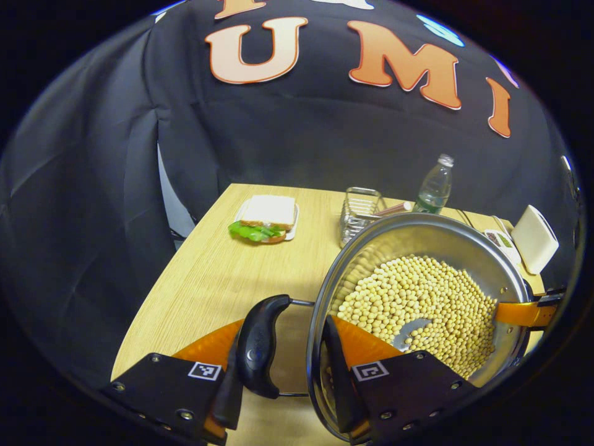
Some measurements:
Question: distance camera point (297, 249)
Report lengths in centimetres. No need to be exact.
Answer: 37 centimetres.

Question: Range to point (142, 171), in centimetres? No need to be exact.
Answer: 49 centimetres.

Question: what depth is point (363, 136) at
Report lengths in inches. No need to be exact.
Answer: 20 inches.

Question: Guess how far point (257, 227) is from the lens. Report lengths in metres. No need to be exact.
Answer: 0.36 metres.

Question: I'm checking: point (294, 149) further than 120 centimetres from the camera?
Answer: No.

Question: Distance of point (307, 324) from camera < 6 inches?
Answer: No.

